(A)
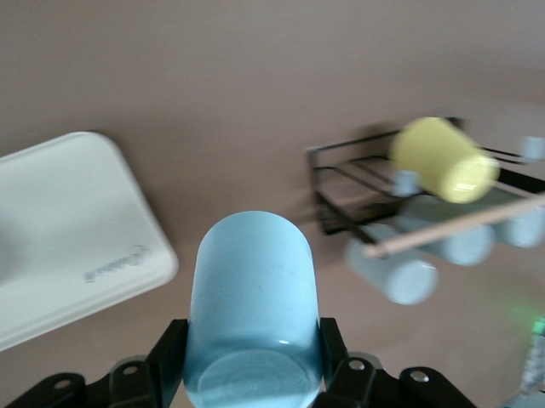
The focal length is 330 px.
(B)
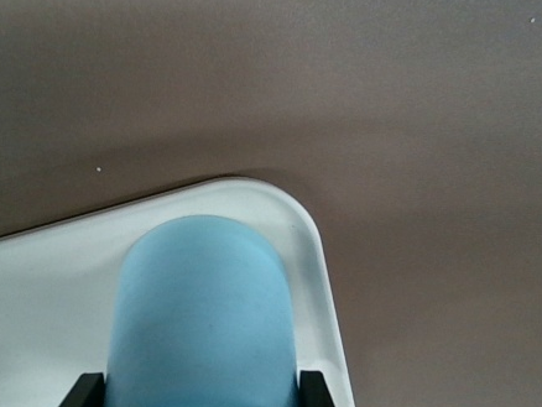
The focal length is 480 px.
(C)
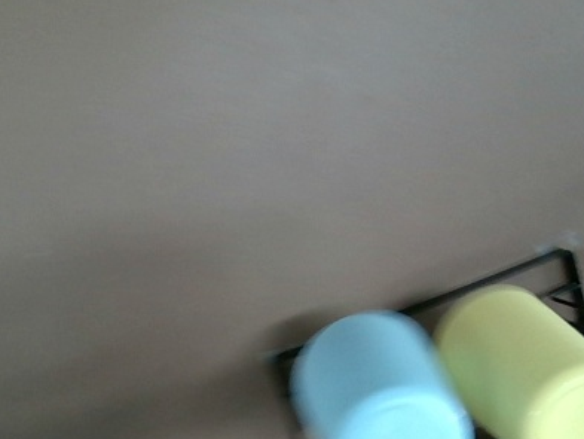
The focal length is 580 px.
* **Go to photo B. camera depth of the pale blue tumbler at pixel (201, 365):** 124 mm.
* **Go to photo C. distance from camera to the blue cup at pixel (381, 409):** 255 mm.
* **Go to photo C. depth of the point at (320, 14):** 376 mm.
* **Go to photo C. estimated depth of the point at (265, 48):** 371 mm.
